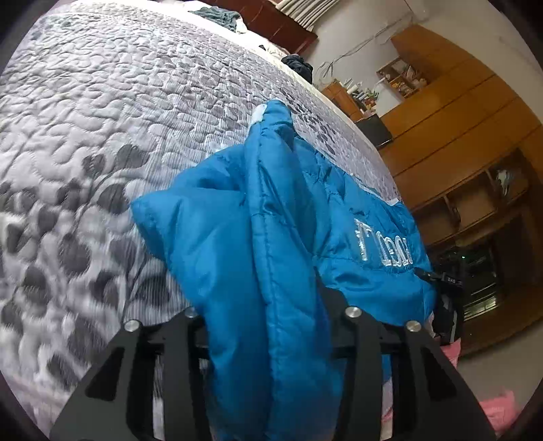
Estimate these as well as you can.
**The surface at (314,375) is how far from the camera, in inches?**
From where the picture was taken, the surface at (314,375) is about 2.8 inches away.

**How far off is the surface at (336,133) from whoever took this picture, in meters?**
The camera is separated from the surface at (336,133) by 0.499 meters.

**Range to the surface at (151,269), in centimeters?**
The surface at (151,269) appears at a camera distance of 10.5 centimeters.

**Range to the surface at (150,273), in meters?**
The z-distance from the camera to the surface at (150,273) is 0.104 meters.

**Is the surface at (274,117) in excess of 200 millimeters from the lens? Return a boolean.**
False

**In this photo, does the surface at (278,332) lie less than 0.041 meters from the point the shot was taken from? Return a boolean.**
False

